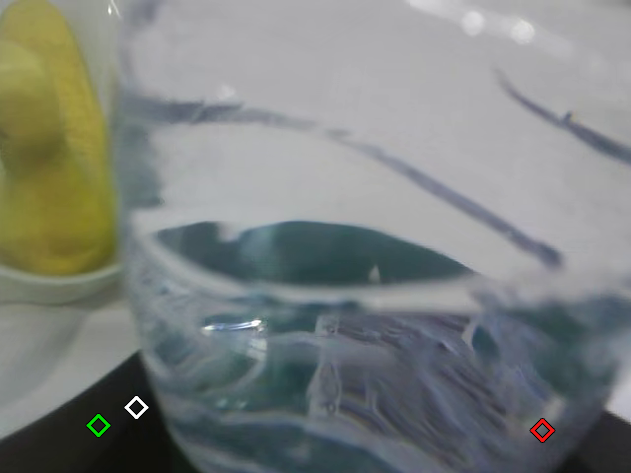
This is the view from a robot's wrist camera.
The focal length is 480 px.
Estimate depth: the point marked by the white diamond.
7.8 centimetres
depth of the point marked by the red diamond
7.2 centimetres
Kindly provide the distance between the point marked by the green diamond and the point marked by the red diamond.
6.6 centimetres
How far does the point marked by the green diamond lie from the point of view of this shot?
7.3 centimetres
